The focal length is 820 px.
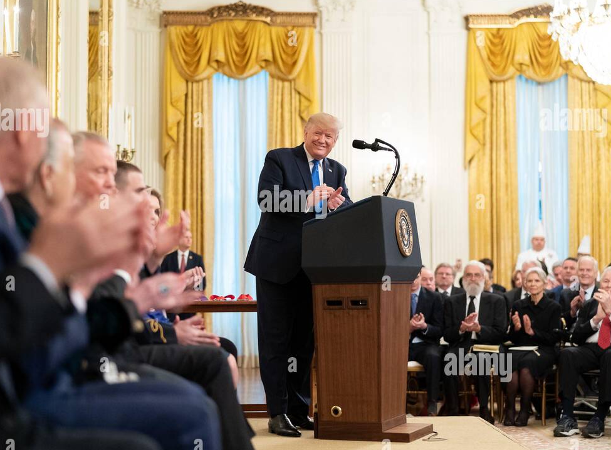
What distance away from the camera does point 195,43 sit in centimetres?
1193

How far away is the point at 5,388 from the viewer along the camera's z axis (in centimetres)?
137

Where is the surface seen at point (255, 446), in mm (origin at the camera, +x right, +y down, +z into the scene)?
(-259, 1156, 4249)

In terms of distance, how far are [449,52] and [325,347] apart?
884 cm

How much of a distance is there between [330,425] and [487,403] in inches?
146

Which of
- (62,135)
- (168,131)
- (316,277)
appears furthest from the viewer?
(168,131)

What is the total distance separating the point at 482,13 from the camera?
12129mm

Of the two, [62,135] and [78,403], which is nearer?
[78,403]

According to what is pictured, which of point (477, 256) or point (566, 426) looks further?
point (477, 256)

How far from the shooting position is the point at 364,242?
4.13 metres

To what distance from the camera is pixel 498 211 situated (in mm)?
12015

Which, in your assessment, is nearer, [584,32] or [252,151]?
[584,32]

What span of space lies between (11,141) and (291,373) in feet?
11.0

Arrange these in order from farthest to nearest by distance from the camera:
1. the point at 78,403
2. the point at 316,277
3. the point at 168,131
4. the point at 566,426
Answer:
the point at 168,131
the point at 566,426
the point at 316,277
the point at 78,403

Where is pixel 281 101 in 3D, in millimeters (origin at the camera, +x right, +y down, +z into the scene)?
(-362, -1815, 12066)

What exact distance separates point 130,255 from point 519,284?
8.52m

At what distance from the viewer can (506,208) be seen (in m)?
12.1

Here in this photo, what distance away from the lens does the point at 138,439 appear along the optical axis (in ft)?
5.26

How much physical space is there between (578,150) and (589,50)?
4008 millimetres

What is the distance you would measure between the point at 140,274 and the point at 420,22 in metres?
9.78

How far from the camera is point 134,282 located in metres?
2.59

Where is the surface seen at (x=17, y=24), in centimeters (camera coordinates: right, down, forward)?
(-198, -138, 560)

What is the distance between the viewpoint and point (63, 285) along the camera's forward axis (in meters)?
1.53
